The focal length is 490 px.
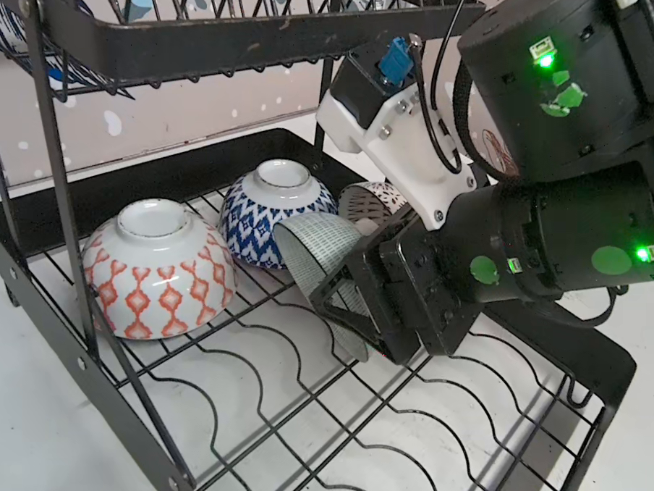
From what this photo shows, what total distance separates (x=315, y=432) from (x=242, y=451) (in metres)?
0.05

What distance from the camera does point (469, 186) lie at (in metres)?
0.26

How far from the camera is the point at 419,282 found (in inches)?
9.29

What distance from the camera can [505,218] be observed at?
0.22 metres

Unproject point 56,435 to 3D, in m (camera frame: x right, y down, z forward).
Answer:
(-0.167, 0.112, 0.332)

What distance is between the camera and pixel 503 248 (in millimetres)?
218

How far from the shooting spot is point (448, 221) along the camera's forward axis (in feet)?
0.80

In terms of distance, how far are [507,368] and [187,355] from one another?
258mm

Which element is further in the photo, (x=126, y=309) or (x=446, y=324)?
(x=126, y=309)

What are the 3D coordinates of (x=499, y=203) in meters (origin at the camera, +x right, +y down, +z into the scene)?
(0.082, -0.018, 0.221)

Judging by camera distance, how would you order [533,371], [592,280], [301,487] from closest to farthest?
[592,280] → [301,487] → [533,371]

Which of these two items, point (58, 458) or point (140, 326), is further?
point (140, 326)

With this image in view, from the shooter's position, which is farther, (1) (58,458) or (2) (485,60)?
(1) (58,458)

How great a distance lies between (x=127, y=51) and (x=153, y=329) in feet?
0.74

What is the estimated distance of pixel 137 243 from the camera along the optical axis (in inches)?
14.00

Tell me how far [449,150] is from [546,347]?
0.723 feet

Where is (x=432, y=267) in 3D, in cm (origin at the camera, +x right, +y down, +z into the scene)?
(5.4, 1.0, 24.1)

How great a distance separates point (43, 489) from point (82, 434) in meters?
0.04

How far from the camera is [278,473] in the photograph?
0.32 meters

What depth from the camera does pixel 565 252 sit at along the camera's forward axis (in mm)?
197

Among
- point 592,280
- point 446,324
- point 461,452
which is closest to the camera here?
point 592,280

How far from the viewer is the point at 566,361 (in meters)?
0.38

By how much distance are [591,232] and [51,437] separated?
33.4cm
